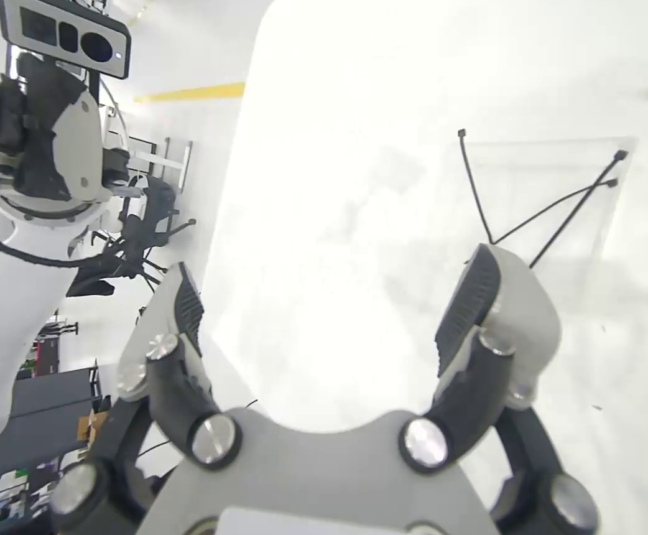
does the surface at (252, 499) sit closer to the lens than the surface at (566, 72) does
yes

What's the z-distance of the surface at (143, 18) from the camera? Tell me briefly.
Roughly 369.9 cm from the viewpoint.

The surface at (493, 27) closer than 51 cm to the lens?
yes

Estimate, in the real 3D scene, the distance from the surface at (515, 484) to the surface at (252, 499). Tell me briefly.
About 6.1 cm.

